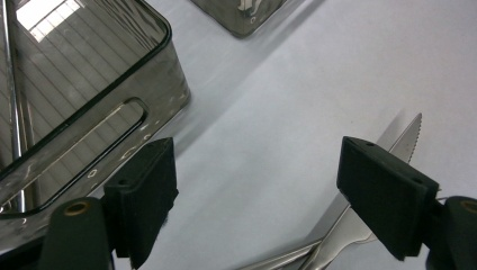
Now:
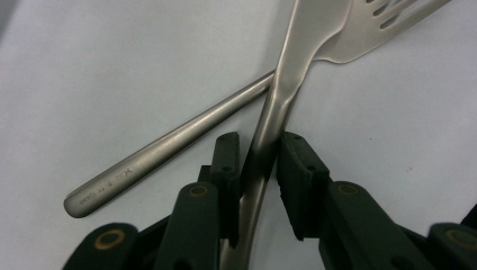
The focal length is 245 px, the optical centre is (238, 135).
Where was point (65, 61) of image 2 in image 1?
[186, 203]
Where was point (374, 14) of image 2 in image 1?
hidden
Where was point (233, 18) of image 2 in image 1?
[294, 201]
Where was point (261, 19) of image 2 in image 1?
[311, 205]
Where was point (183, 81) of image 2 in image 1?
[257, 233]
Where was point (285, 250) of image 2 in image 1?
out of view
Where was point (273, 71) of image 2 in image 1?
[315, 239]
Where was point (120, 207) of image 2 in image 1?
out of view
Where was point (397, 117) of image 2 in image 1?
out of view
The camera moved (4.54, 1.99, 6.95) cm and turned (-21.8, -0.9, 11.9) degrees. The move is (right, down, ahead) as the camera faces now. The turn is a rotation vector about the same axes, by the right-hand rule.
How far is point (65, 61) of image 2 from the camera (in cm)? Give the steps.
Match in image 1: (186, 203)
Lens distortion: small
With the camera's turn undone = (186, 203) rotated by (21.8, 0.9, -11.9) degrees = (197, 117)
Disparity in x = 197 - 65 = 132 px
Pixels from centre = 197 - 238 = -41 px
Depth = (focal length * move right - pixels from centre * move ahead) / disparity = (245 * 4.54 - (-41) * 6.95) / 132 = (1112.3 - (-284.95)) / 132 = 1397.25 / 132 = 10.6 cm
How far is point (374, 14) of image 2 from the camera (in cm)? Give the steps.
Match in image 1: hidden, so can't triangulate
Depth by eye ≈ 10.1 cm
